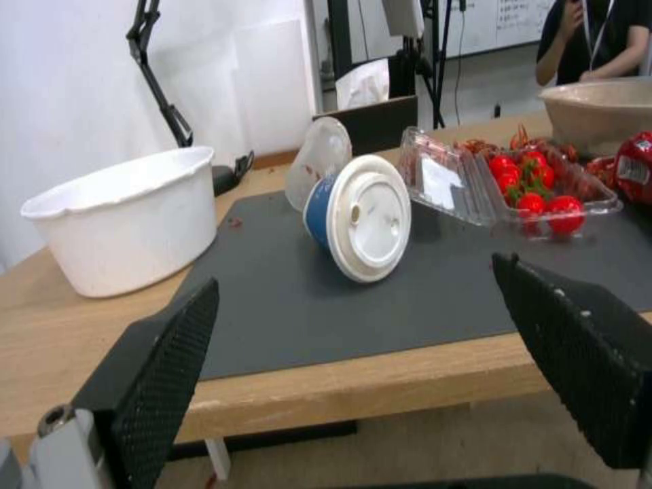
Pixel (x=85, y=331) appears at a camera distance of 14 inches.
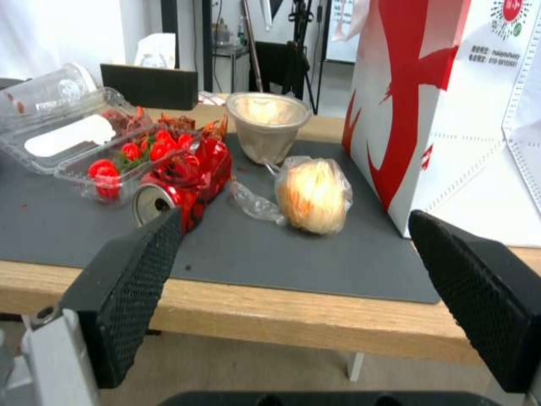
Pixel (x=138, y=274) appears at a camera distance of 3 inches.
